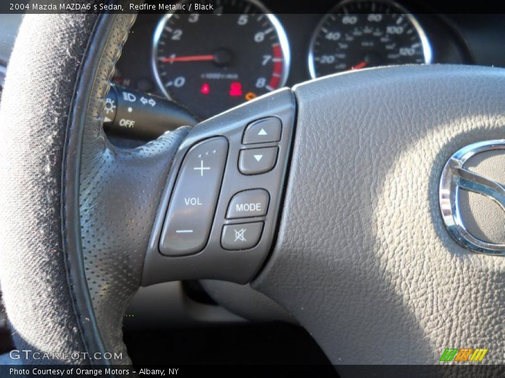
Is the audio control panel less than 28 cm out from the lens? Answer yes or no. no
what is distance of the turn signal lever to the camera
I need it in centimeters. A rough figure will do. 57 cm
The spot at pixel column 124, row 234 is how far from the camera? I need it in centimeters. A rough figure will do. 40 cm
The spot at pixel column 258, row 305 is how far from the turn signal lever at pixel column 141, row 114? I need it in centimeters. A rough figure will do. 13 cm
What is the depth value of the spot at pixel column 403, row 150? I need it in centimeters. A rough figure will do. 42 cm
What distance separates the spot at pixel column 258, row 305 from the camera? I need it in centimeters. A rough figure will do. 53 cm
